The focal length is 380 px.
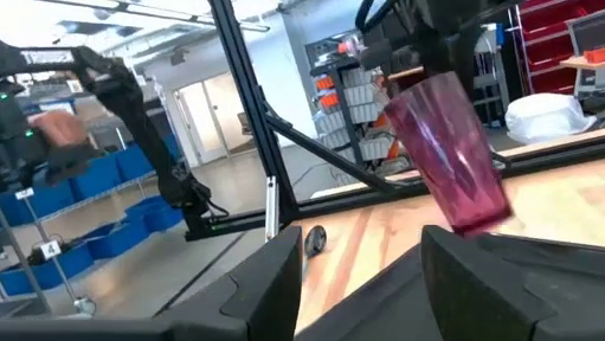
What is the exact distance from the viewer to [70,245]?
314.7 centimetres

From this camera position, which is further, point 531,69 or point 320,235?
point 531,69

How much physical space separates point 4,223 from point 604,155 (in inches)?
135.81

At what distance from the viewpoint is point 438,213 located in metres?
0.63

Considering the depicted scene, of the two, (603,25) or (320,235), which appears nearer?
(320,235)

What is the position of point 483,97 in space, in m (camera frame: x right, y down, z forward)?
(1.727, -0.694, 3.555)

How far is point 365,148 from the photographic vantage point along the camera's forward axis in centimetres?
304.1

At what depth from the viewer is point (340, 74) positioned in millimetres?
2664

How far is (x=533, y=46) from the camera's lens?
3.51 meters

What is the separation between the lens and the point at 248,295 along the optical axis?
0.07 m

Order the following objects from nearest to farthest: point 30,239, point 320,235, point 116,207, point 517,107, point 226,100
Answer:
point 320,235 < point 517,107 < point 30,239 < point 116,207 < point 226,100

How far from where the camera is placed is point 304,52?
5.19 meters

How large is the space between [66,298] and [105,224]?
0.77 metres

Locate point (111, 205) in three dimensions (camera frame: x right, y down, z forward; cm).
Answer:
(-178.9, 32.9, 368.7)

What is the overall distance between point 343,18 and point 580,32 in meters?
2.96

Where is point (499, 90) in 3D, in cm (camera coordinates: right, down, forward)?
(184.8, -75.2, 349.5)

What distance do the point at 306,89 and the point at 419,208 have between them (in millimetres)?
4559

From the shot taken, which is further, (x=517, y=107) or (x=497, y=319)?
(x=517, y=107)

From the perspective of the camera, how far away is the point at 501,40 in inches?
139.90

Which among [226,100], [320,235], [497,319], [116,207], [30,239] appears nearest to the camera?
[497,319]

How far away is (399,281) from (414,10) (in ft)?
1.00

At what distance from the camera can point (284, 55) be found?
5139 mm

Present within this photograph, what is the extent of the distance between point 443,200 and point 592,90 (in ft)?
10.59
